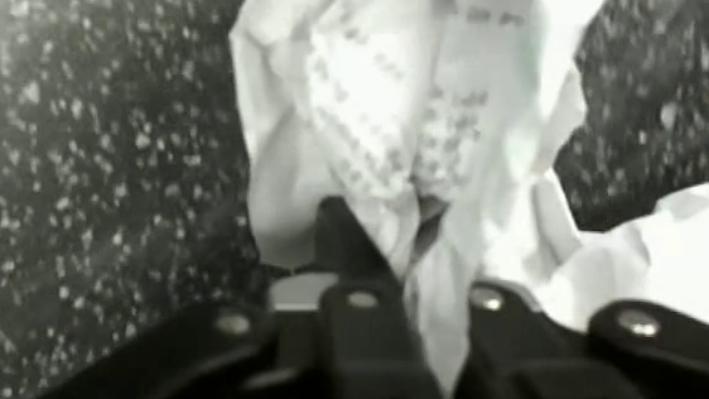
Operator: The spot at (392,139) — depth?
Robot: 15.4 cm
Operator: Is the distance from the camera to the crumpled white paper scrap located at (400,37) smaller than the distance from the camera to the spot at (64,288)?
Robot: Yes
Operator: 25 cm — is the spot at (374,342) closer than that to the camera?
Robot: Yes
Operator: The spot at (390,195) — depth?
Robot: 15.4 cm
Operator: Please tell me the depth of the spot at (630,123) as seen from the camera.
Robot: 22.2 cm
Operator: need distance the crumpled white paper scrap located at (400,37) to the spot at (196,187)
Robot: 7.1 cm
